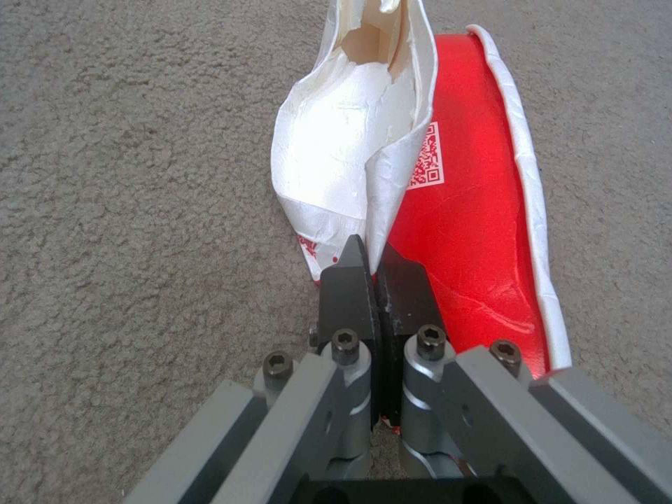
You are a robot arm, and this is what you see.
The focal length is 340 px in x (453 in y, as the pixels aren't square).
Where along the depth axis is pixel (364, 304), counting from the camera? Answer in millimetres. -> about 106 millimetres
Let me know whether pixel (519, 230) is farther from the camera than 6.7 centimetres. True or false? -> true
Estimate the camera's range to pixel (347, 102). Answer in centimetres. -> about 16.5 centimetres
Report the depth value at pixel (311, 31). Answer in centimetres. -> about 21.4 centimetres
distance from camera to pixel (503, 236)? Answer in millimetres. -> about 147 millimetres
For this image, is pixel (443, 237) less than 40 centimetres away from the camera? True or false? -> true
